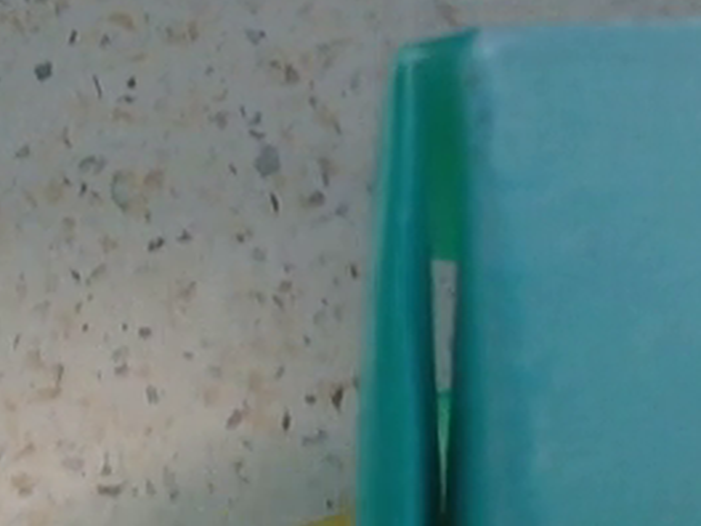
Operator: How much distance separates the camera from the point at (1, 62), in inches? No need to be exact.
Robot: The point at (1, 62) sits about 7 in away.
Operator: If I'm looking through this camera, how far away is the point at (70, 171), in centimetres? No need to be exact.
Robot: It's roughly 17 cm from the lens.
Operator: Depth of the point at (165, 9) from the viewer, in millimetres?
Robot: 167 mm or so.
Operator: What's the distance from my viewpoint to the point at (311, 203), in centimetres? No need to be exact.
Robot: Depth: 17 cm.
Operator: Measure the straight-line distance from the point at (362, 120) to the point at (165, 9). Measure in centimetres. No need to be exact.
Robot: Looks like 4 cm.
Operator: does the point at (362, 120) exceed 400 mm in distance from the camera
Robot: no
